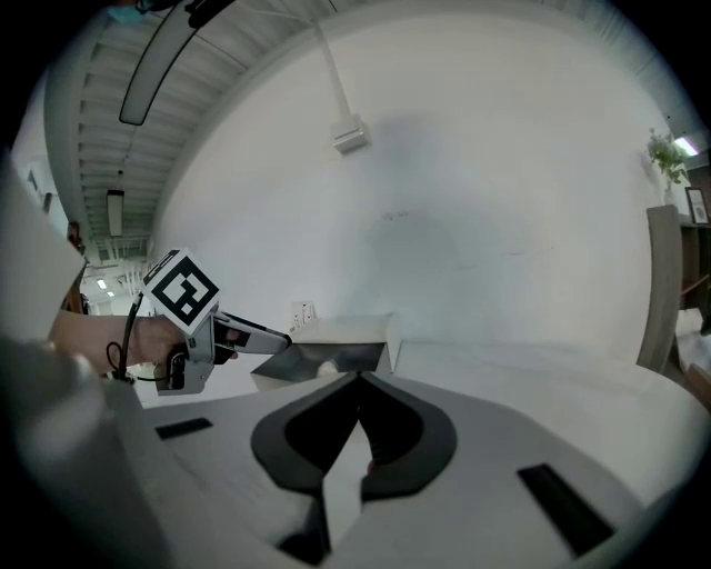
Tell me whether the spot at pixel (268, 242) is closer to the camera than the spot at pixel (340, 147).
a: Yes
b: No
b
How far is the spot at pixel (388, 162) from me, looking through this camera?
a: 0.235 meters
b: 0.356 meters
b
does the camera sit more than 0.3 meters from the spot at pixel (228, 221)
a: No
b: Yes
b
Estimate the camera's range to the spot at pixel (360, 150).
a: 0.373 meters
b: 0.601 meters
c: 0.144 meters
d: 0.232 meters
a
How far is the spot at pixel (371, 249) from me, looking through this camera?
a: 0.212 meters
b: 0.793 meters
c: 0.410 meters
c
Estimate depth: the spot at pixel (320, 182).
a: 0.790 meters
b: 1.451 meters
c: 0.234 meters
d: 0.430 meters
d
